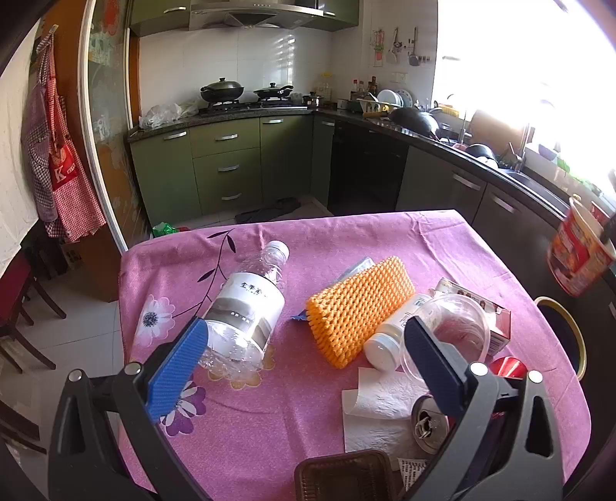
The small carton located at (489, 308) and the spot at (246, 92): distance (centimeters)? It comes to 204.2 centimeters.
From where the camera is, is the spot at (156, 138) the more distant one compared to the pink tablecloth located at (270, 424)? yes
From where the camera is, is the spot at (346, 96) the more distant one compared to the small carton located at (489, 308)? yes
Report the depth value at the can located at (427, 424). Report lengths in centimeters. It's roughly 13.3 centimeters from the lens.
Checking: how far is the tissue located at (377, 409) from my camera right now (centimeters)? Close to 16.0 centimeters.
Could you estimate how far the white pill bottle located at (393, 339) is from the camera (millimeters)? The white pill bottle located at (393, 339) sits about 185 millimeters away.
